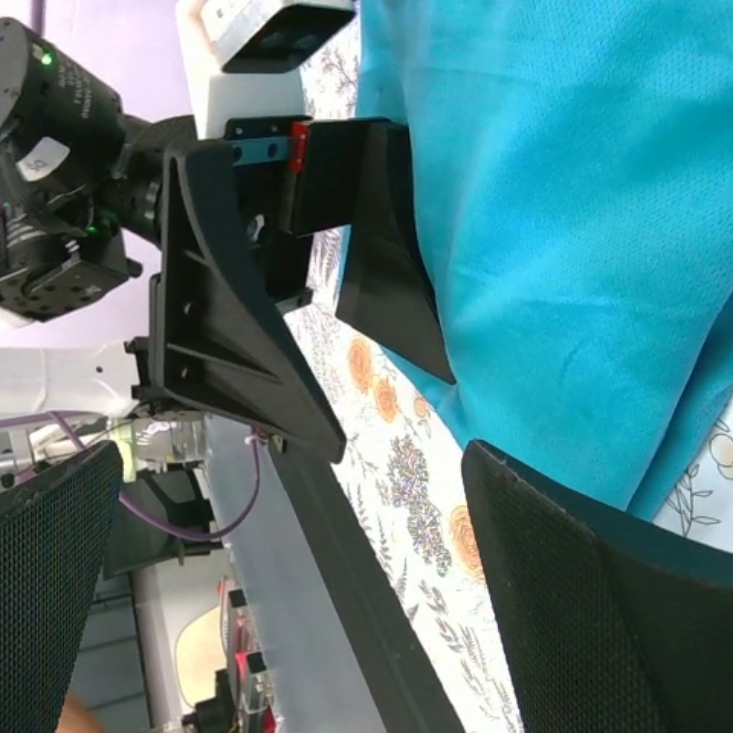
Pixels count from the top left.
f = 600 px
Query: gripper pushed 1.5 inches where it points... still short of the teal cloth @ <599, 141>? (yes/no)
Result: yes
Query: is the teal cloth @ <599, 141> more right than the gripper fingers
(yes/no)
Result: yes
